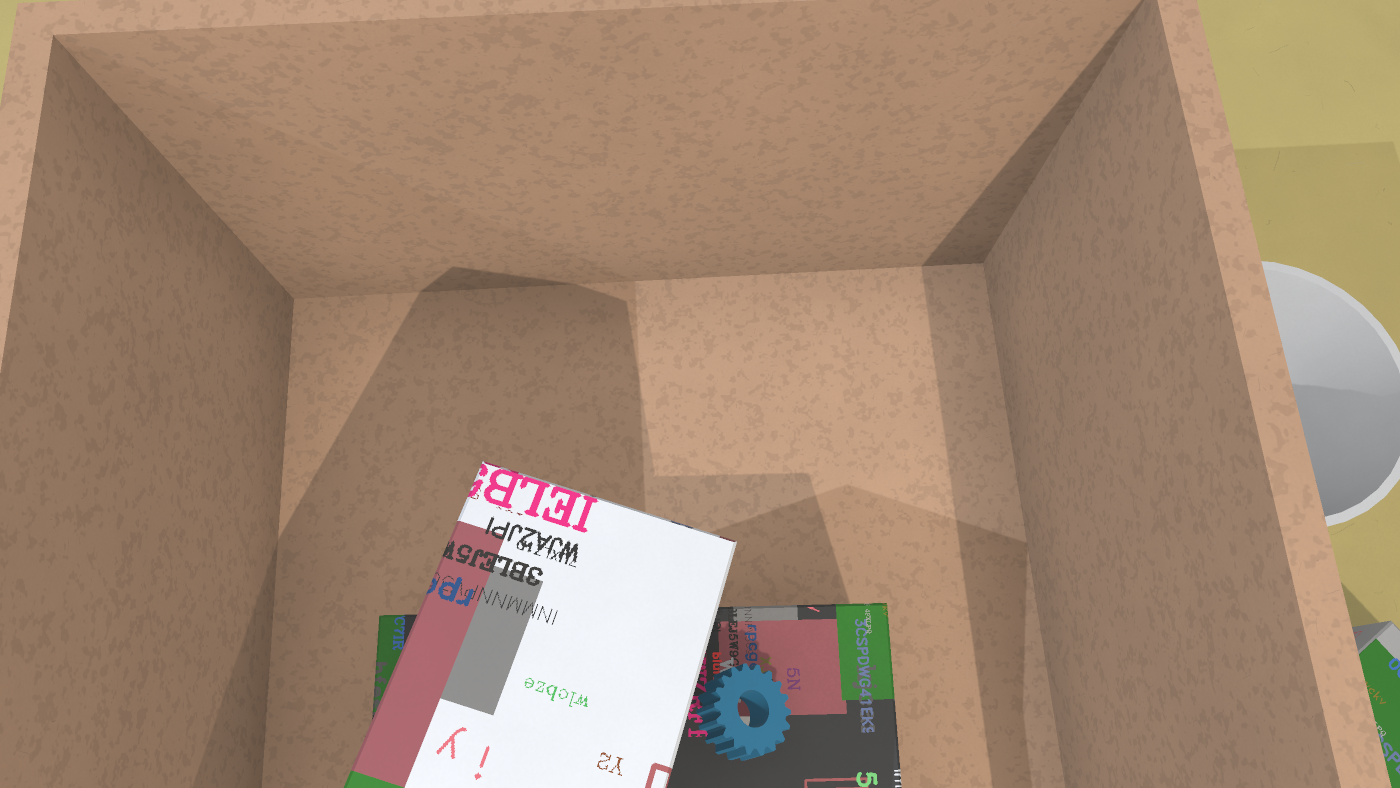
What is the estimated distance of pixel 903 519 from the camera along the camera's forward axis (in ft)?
1.297

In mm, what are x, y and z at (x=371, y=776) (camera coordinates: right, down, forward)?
(-72, 84, 230)

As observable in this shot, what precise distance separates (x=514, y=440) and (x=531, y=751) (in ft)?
0.597

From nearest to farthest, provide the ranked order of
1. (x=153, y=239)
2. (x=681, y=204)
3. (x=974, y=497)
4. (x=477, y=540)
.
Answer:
1. (x=477, y=540)
2. (x=153, y=239)
3. (x=681, y=204)
4. (x=974, y=497)

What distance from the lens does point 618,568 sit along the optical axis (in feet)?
0.846

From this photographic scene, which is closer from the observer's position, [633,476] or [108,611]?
[108,611]

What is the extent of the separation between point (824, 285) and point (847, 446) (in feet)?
0.223

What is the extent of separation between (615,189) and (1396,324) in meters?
0.321

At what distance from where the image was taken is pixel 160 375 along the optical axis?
12.14 inches

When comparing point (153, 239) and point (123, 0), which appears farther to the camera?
point (153, 239)

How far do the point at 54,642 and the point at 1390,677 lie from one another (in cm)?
40.2

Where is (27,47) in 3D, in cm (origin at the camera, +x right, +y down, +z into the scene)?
(-16.8, -8.7, 26.2)

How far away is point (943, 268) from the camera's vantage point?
16.84 inches

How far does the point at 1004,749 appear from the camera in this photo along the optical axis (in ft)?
1.214

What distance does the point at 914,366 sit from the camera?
0.414m

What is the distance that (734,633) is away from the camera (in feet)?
1.046

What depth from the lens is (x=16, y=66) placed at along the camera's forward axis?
26.0 centimetres

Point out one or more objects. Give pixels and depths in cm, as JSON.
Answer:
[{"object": "gear", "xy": [758, 704], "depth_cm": 30.4}]
